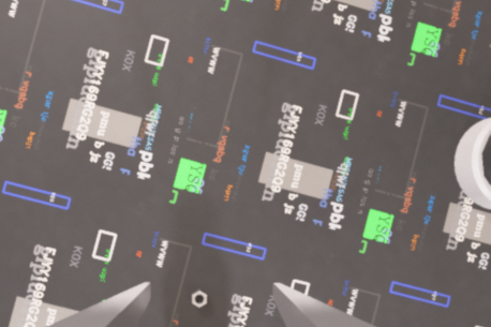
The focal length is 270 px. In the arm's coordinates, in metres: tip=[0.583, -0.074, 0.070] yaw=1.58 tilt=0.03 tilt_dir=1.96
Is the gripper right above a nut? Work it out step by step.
Nut: pixel (199, 302)
Where the gripper would land: (209, 259)
Offset right in the picture ≈ -0.008 m
Offset up in the picture ≈ -0.038 m
Picture right, in the arm's axes = (cos(yaw), sin(yaw)) = (cos(1.58), sin(1.58)) = (-0.009, 1.000)
Picture up, in the arm's axes = (-sin(yaw), cos(yaw)) = (-1.000, -0.009)
Move = offset right × picture right + offset up × picture up = -0.008 × (-0.009, 1.000) + (-0.038) × (-1.000, -0.009) = (0.038, -0.008) m
Target = tip + move = (0.583, -0.074) + (0.038, -0.008) = (0.621, -0.082) m
Length of the move = √(0.038² + (-0.008)²) = 0.039 m
Lined up (within 0.02 m)? 0.039 ≥ 0.02, so no
